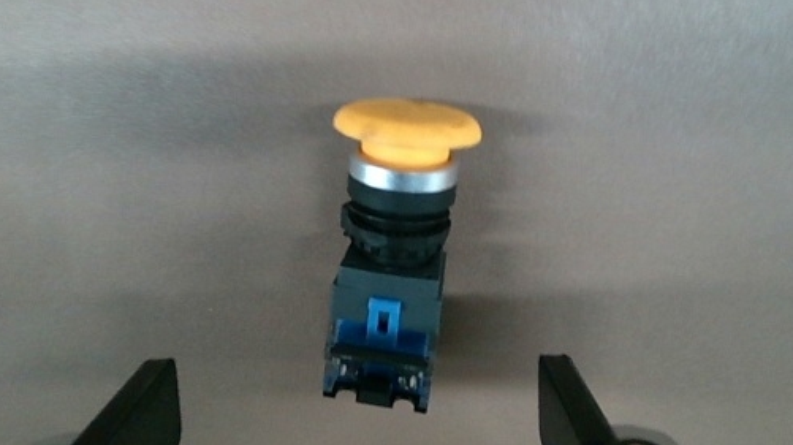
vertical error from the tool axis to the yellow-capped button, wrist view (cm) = 6 up
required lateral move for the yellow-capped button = right
